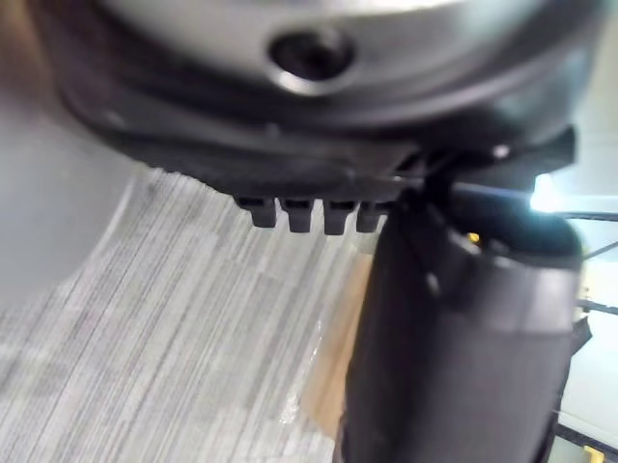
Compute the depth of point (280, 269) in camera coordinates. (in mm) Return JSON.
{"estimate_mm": 890}
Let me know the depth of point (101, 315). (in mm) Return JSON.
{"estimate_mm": 599}
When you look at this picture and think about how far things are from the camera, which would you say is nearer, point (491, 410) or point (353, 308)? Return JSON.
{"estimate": "point (491, 410)"}
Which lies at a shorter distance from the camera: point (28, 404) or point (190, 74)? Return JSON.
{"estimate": "point (190, 74)"}
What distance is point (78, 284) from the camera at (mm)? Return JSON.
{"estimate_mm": 565}
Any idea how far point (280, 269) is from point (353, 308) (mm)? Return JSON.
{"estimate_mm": 282}
